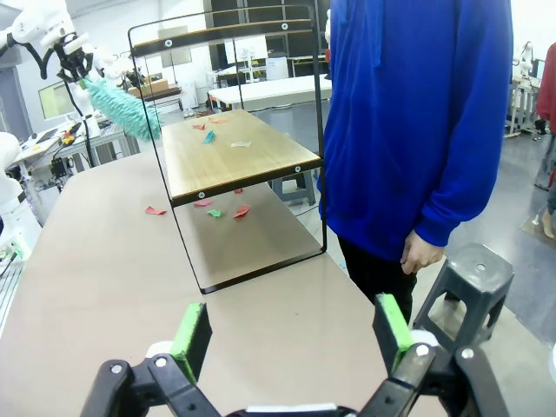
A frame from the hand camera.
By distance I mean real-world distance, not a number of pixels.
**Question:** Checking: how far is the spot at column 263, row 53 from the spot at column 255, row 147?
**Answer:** My estimate is 565.6 cm.

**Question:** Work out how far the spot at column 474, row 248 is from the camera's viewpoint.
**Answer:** Approximately 103.1 cm.

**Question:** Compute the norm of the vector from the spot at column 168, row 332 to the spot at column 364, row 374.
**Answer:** Best guess: 25.6 cm.

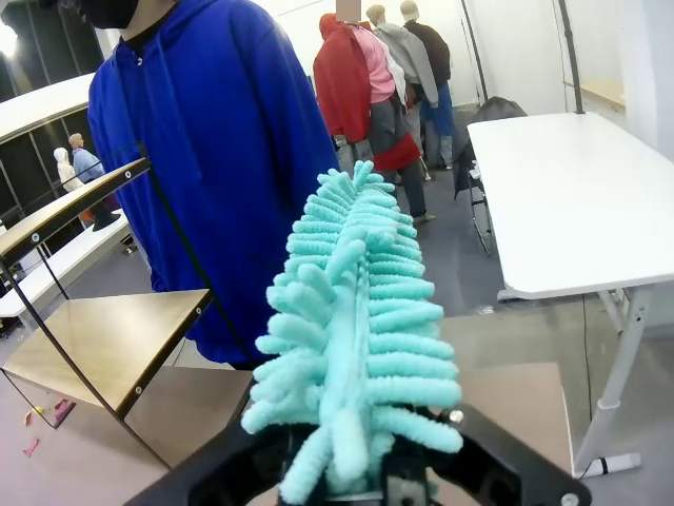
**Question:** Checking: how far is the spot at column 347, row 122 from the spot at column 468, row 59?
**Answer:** My estimate is 255.4 cm.

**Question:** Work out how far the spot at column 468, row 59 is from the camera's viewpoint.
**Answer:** Approximately 357.2 cm.

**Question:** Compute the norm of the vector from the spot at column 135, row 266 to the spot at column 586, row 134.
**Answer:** Best guess: 373.2 cm.

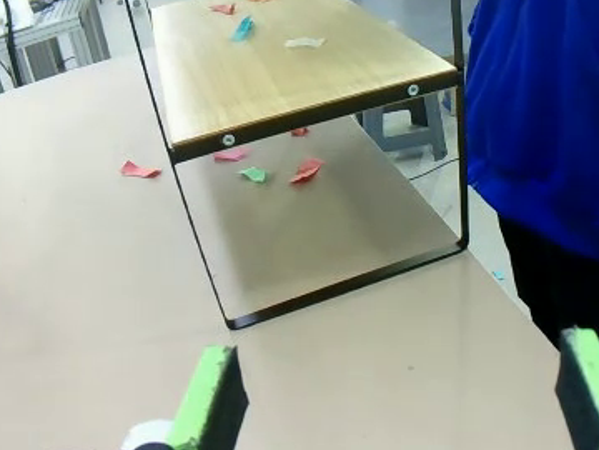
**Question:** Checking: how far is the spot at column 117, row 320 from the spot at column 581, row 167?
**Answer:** My estimate is 44.0 cm.

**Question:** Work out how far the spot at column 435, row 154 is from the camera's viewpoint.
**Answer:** Approximately 231.1 cm.

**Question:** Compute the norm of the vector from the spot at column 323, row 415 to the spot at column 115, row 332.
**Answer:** Best guess: 19.6 cm.

